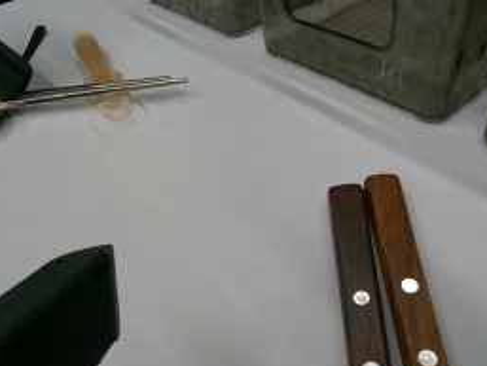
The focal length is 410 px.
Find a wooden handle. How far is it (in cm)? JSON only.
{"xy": [366, 336], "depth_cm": 13.6}
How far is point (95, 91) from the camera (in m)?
0.279
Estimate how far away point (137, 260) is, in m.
0.184
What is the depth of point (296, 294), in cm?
16.2
